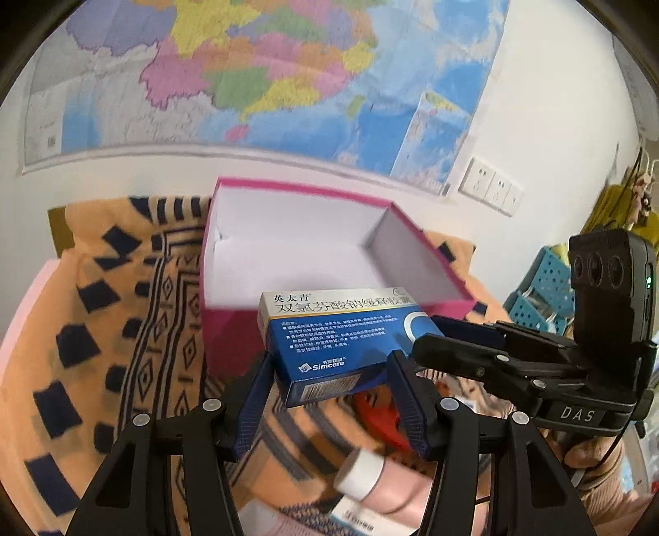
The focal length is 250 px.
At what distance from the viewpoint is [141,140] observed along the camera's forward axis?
0.26 metres

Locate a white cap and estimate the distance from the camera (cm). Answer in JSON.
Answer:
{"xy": [371, 478], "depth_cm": 14.8}

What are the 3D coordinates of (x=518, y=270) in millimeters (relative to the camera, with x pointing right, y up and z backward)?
(697, 72, -752)

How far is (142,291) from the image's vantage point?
10.41 inches

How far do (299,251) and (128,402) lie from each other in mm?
328

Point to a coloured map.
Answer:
(268, 74)

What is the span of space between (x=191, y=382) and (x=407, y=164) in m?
0.47

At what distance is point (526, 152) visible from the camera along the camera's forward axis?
1.399ft

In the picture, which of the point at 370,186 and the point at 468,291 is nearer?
the point at 468,291

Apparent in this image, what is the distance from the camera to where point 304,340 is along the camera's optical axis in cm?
12.0

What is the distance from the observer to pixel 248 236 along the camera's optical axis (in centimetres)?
38.8

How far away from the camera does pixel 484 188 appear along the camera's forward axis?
47.7cm

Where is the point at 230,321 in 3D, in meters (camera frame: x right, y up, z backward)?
(-0.070, -0.022, -0.169)

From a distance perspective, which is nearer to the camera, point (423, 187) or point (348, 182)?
point (348, 182)

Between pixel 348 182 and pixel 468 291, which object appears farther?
pixel 348 182

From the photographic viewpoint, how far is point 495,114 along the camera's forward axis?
0.36 meters

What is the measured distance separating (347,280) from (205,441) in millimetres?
347

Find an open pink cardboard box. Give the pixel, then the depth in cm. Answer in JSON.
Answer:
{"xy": [231, 330], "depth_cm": 17.5}

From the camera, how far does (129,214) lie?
0.988 ft

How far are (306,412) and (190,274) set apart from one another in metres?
0.24
